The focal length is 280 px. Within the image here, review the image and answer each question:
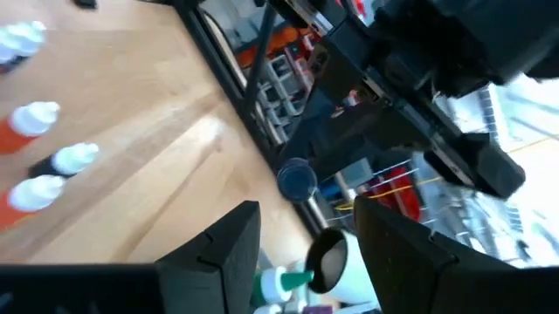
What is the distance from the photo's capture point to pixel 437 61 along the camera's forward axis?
13.7 centimetres

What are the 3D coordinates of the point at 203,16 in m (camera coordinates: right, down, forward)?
(-0.151, -0.280, 0.552)

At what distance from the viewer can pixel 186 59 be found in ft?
1.497

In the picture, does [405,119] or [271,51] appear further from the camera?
[271,51]

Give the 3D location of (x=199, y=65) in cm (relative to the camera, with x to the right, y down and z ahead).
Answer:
(-14.2, -16.2, 49.2)

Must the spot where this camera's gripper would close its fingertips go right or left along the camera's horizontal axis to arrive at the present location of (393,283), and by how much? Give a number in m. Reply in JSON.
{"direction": "right", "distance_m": 0.020}

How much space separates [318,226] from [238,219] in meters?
0.625

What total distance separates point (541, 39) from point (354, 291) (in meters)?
0.406

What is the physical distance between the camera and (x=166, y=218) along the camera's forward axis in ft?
0.912

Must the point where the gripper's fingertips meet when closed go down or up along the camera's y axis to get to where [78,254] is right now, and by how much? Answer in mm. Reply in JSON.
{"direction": "down", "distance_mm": 47}

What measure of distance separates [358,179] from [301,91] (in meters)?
0.832

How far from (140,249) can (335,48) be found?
0.721 ft

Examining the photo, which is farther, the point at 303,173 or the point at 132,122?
the point at 132,122

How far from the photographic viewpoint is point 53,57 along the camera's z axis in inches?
9.29

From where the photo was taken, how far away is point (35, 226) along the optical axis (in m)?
0.175

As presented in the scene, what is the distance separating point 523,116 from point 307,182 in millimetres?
4436

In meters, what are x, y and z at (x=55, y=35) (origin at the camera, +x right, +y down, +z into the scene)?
(-0.199, -0.109, 0.247)

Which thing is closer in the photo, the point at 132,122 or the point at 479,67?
the point at 479,67

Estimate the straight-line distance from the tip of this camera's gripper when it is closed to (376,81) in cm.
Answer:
8.6

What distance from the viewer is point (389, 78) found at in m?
0.151

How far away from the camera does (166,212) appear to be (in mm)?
281

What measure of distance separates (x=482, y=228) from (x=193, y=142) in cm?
550.9

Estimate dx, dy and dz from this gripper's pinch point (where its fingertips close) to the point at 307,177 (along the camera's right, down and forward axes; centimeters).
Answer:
(0.1, -1.0, 2.1)

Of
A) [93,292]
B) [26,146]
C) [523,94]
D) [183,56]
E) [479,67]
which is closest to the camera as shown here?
[93,292]

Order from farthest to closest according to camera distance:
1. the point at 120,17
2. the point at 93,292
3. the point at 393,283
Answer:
the point at 120,17 > the point at 393,283 > the point at 93,292

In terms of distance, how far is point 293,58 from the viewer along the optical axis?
2072mm

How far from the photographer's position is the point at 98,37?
0.964 feet
